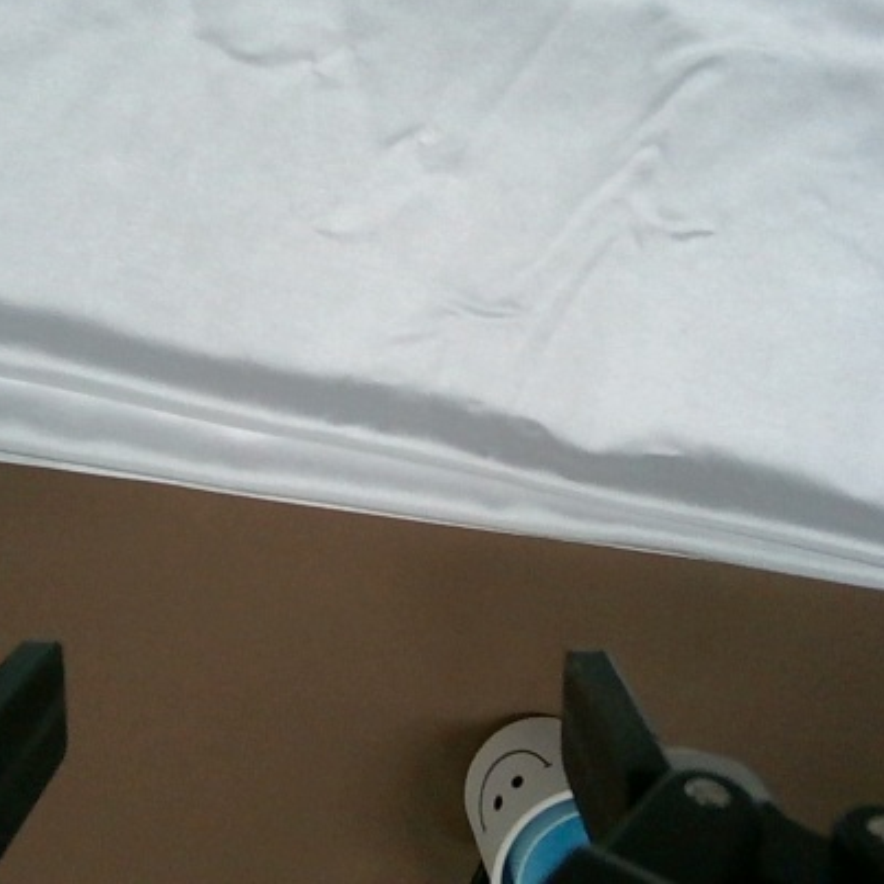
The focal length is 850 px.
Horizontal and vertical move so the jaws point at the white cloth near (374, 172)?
Correction is 0.013 meters to the right and 0.141 meters up.
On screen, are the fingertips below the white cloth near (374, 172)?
Yes.
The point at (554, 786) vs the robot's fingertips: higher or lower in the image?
In the image, the point at (554, 786) appears lower than the robot's fingertips.
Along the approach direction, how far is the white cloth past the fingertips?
Still 0.308 meters.
